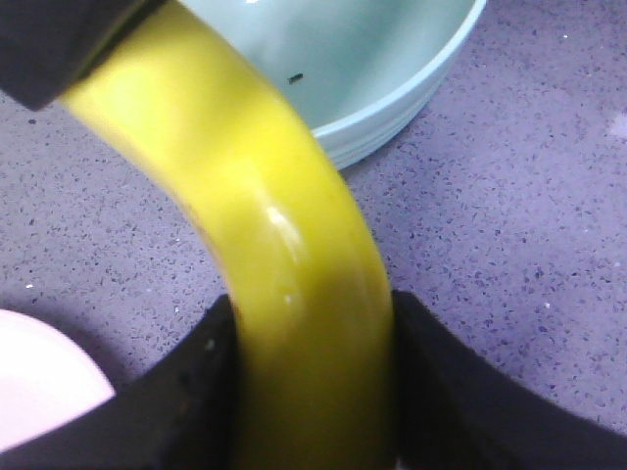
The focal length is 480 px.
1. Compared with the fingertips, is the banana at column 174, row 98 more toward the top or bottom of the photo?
top
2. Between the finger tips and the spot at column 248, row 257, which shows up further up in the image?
the spot at column 248, row 257
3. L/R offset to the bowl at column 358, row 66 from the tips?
right 2.8 centimeters
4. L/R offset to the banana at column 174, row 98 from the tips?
left 2.5 centimeters
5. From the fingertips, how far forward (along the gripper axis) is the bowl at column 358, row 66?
19.3 centimeters
